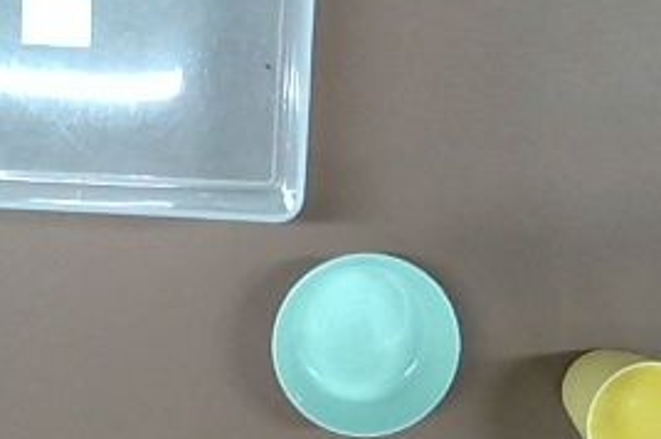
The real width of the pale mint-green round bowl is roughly 12.3 cm.
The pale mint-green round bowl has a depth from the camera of 65.4 cm.
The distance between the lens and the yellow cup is 62.5 cm.
